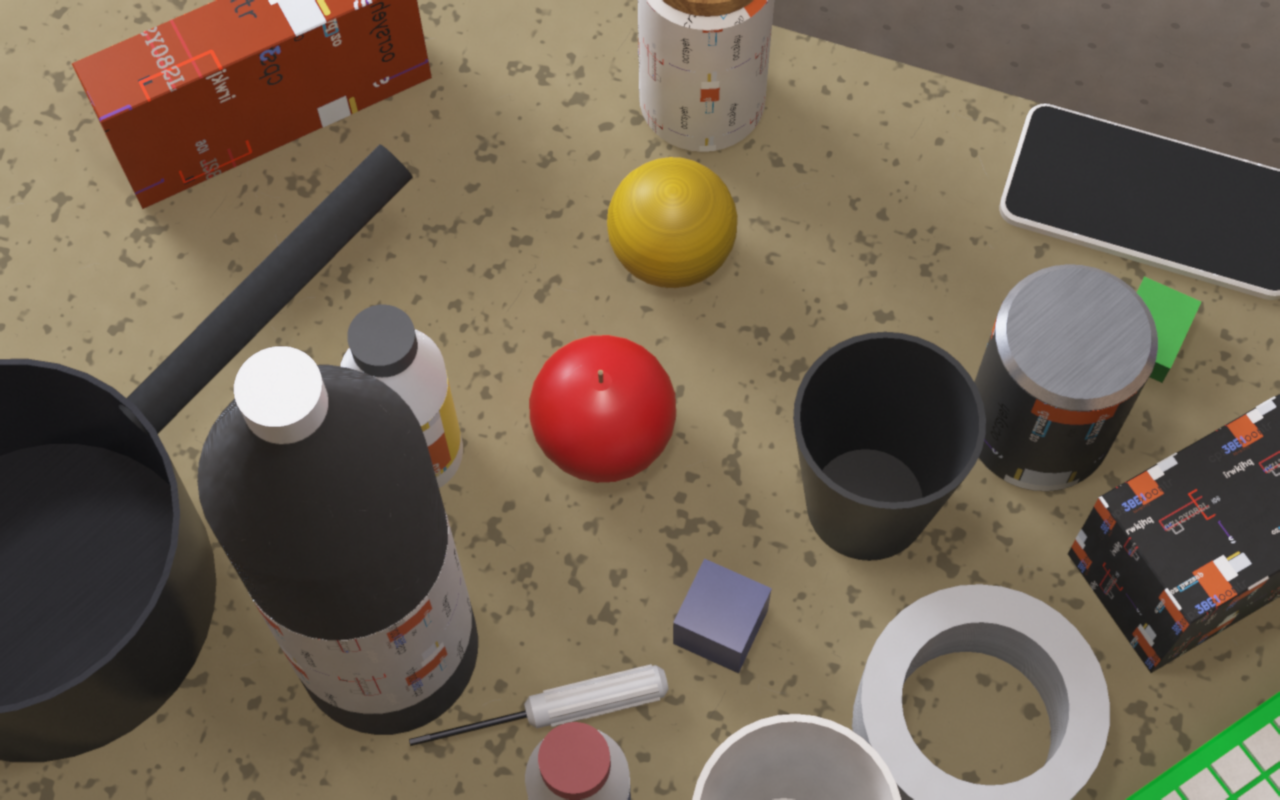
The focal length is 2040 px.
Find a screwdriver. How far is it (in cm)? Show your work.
Location: (576, 701)
Edge pixels: (409, 742), (666, 679)
Size in the image = sqrt((666 - 409)^2 + (742 - 679)^2) = 265 px
Real size: about 12.5 cm
Distance = focal length * real size / size in the image = 2040 * 12.5 / 265 = 96.2 cm
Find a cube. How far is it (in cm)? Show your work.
Location: (721, 615)
Edge pixels: (702, 656), (739, 574)
Size in the image = sqrt((739 - 702)^2 + (656 - 574)^2) = 90 px
Real size: about 4.4 cm
Distance = focal length * real size / size in the image = 2040 * 4.4 / 90 = 99.7 cm
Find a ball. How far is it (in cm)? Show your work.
Location: (672, 222)
Edge pixels: (672, 157), (672, 287)
Size in the image = 287 - 157 = 130 px
Real size: about 6.5 cm
Distance = focal length * real size / size in the image = 2040 * 6.5 / 130 = 102.0 cm
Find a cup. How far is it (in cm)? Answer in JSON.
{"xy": [884, 440], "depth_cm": 101.3}
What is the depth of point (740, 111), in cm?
106.4
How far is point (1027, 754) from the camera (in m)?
0.965
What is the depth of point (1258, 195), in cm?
107.5
